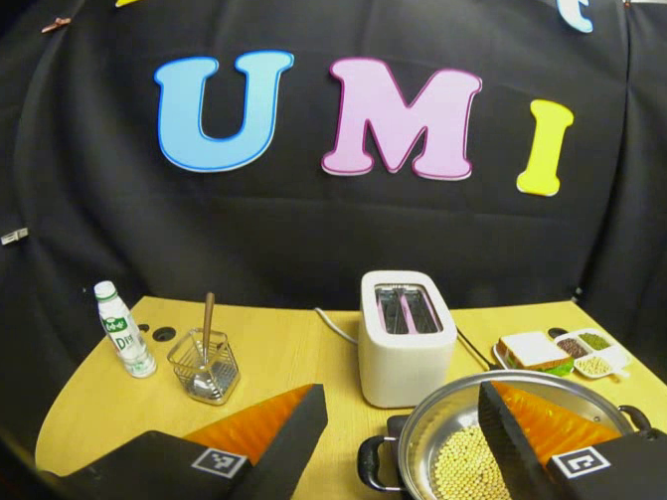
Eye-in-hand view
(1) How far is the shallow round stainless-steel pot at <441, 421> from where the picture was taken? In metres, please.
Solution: It's 0.297m away.
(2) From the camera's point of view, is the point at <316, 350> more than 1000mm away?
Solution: Nope.
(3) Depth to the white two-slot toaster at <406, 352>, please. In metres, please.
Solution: About 0.378m from the camera.
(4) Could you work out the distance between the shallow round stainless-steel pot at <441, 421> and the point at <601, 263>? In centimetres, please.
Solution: The distance is about 99.7cm.
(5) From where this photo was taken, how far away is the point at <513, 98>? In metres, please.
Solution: Estimated at 0.630m.
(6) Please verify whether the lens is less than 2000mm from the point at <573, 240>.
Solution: Yep.
